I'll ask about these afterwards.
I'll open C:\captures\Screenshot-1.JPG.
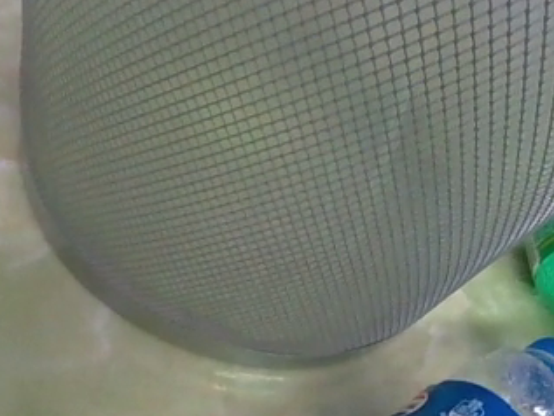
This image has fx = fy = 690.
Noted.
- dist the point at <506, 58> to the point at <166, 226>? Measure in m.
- 0.117 m
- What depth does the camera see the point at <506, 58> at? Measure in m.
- 0.141 m
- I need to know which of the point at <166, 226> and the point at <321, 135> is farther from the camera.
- the point at <166, 226>
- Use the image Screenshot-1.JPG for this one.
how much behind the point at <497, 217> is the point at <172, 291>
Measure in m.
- 0.044 m
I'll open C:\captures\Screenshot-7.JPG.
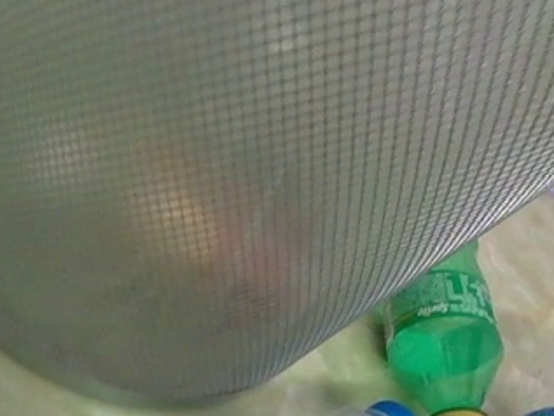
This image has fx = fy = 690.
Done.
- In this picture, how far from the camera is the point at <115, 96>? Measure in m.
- 0.180 m
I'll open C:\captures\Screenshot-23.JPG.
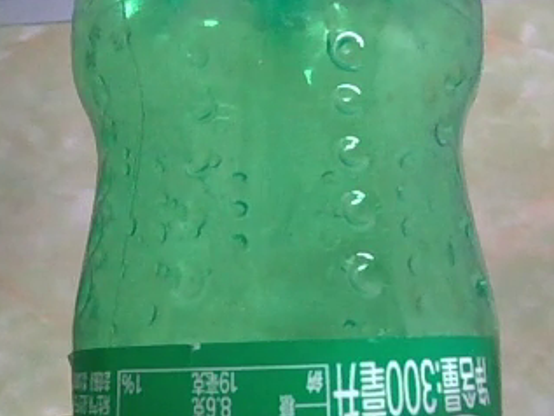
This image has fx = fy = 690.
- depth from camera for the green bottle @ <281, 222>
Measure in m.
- 0.075 m
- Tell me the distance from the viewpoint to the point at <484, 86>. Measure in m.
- 0.444 m
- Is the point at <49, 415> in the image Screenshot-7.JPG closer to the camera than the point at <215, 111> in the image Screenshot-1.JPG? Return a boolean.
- false
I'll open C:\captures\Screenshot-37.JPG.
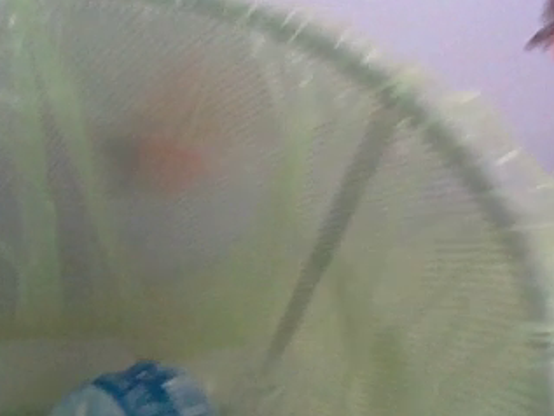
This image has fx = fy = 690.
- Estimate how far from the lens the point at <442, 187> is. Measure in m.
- 0.242 m
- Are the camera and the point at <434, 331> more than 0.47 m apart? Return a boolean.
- false
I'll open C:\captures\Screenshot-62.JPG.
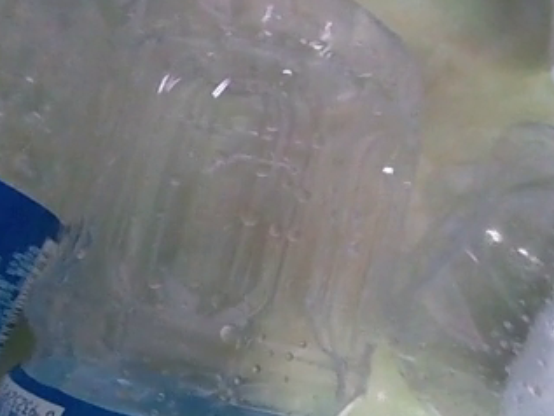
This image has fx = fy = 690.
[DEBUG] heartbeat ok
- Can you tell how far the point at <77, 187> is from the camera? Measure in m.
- 0.120 m
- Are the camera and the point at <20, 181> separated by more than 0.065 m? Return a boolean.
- true
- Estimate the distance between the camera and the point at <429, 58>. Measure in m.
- 0.179 m
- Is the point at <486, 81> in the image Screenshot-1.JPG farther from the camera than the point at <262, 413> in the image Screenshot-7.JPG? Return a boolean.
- false
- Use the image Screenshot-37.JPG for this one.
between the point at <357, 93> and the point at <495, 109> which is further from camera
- the point at <495, 109>
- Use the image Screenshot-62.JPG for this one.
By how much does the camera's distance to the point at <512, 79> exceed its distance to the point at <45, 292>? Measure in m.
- 0.063 m
